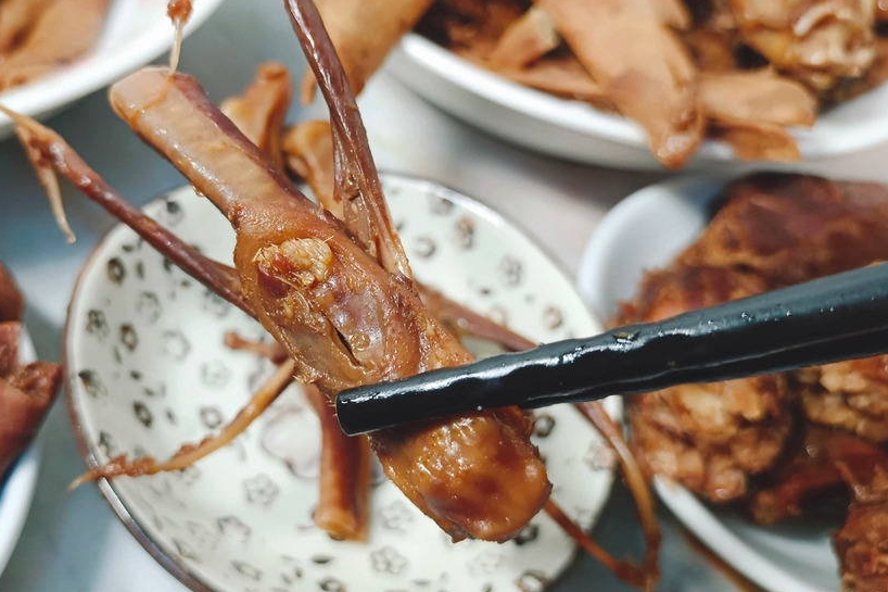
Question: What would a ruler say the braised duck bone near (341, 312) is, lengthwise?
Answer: 76 mm.

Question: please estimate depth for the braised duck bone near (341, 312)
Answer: 130 mm.

